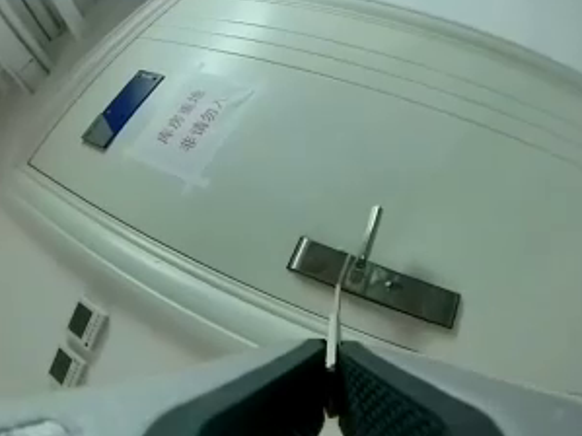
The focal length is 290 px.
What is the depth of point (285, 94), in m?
0.73
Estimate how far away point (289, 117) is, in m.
0.70
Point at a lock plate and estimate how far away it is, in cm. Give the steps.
Pixel: (376, 285)
Opposite edges: (294, 251), (457, 315)
Apparent size = √((457 - 294)² + (315 - 251)²) = 175 px
Real size ≈ 33.6 cm
Distance = focal length × real size / apparent size = 290 × 33.6 / 175 = 55.7 cm
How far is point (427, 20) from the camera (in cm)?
86.5
